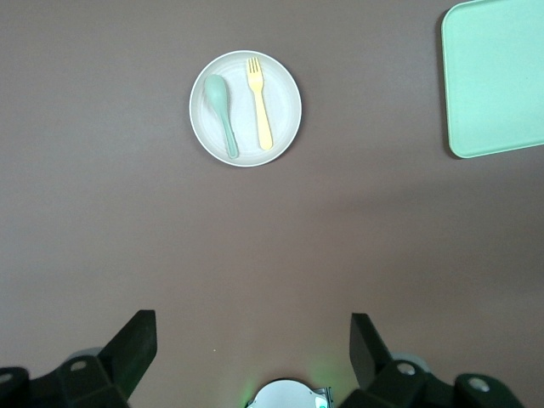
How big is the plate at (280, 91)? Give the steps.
Actual size ≈ 20.2 cm
Edge pixels: (245, 50), (245, 166)
Size in pixels = 166 − 50 = 116 px
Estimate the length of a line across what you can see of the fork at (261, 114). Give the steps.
Actual size ≈ 15.9 cm
Edge pixels: (252, 58), (267, 148)
Size in pixels = √((267 − 252)² + (148 − 58)²) = 91 px
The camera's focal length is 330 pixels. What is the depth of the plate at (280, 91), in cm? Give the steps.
Depth = focal length × actual size / size in pixels = 330 × 20.2 / 116 = 57.5 cm
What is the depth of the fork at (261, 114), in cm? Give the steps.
Depth = focal length × actual size / size in pixels = 330 × 15.9 / 91 = 57.7 cm
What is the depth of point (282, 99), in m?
0.596
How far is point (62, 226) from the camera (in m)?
0.644
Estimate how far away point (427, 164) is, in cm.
62.2
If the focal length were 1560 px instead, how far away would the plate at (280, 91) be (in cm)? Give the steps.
Depth = focal length × actual size / size in pixels = 1560 × 20.2 / 116 = 271.7 cm
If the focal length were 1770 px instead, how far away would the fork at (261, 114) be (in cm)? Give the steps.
Depth = focal length × actual size / size in pixels = 1770 × 15.9 / 91 = 309.3 cm
